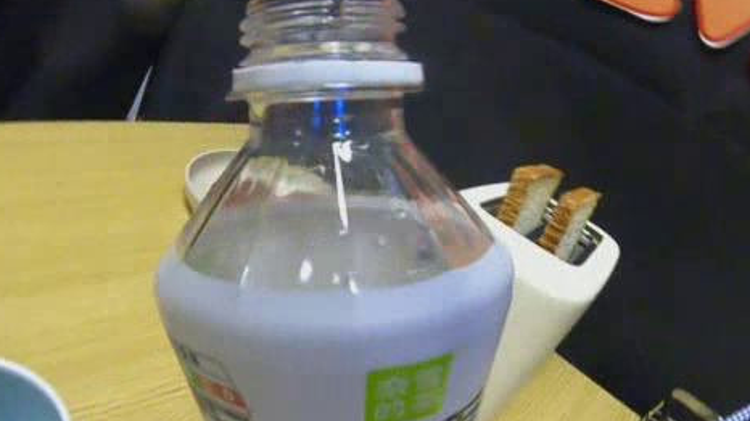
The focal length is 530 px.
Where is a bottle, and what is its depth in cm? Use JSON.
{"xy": [335, 267], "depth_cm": 7.0}
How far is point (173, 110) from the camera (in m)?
0.914
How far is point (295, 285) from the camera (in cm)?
6.8
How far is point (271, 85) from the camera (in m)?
0.074
